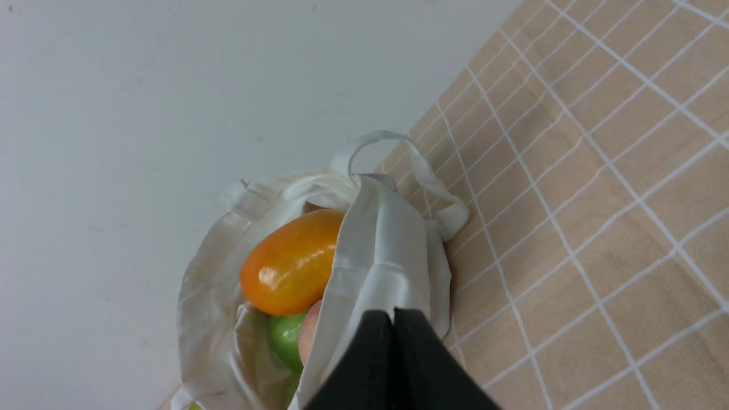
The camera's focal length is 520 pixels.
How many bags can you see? One
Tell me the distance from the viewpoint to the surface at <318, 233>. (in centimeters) About 37.9 cm.
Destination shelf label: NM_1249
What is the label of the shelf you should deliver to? NM_1249
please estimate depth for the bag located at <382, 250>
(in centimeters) About 33.9 cm.
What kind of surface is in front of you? A brown surface with a grid of pale lines
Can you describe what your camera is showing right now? A white bag holding orange, green and reddish produce-like items rests on a brown surface with pale grid lines, next to a plain pale wall, with a dark gripper at the bottom edge.
